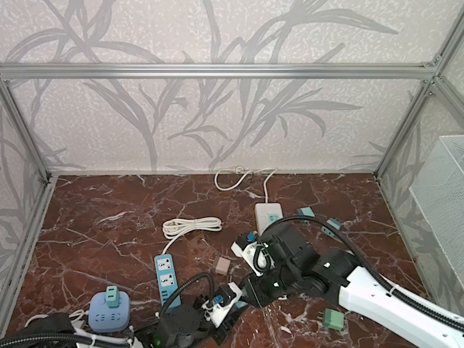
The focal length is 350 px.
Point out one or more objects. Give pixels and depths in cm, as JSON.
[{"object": "white cable of long strip", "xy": [273, 170], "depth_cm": 125.6}]
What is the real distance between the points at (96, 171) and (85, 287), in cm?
48.0
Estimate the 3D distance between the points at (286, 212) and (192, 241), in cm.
32.2
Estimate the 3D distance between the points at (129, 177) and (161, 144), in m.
0.17
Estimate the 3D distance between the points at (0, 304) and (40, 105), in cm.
59.4
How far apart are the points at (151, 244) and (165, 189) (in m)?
0.23
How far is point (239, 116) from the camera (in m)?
1.12
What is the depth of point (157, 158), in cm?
125.2
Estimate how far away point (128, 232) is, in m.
1.09
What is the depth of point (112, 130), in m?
1.16
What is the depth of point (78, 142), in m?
1.19
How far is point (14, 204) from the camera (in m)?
1.12
